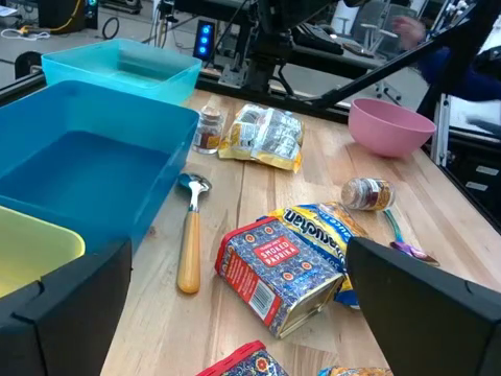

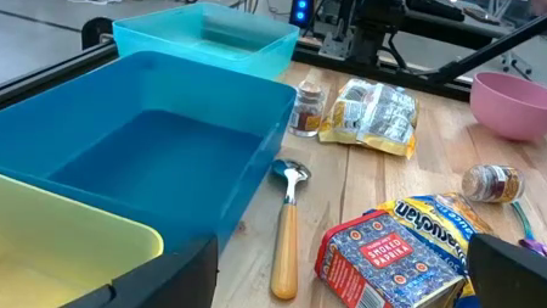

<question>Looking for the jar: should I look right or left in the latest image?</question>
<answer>Right</answer>
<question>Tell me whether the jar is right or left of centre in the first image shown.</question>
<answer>Right</answer>
